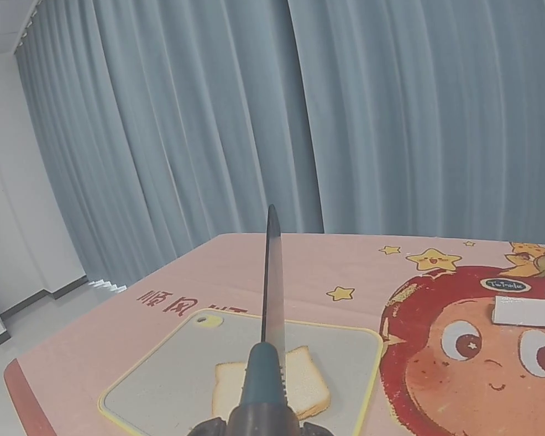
The z-distance from the camera to point (432, 108) is 815 mm.
The camera depth at point (304, 173) is 1115 mm.
Point (110, 243) has a depth from the camera of 2251 mm.
Point (454, 335) lies at a distance from point (468, 410) of about 94 mm.
The distance from the camera to point (468, 410) comes out to 162 mm.
Ranking point (454, 335) and point (141, 127) by depth, the farther comes out as point (141, 127).
The photo places point (78, 432) at a depth of 191 mm.
